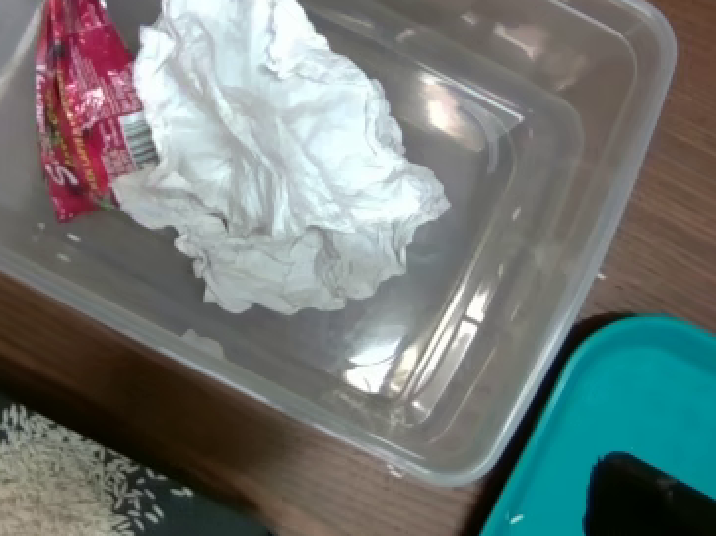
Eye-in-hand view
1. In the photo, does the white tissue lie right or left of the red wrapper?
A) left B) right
B
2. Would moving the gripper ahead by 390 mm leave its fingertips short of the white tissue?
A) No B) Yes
A
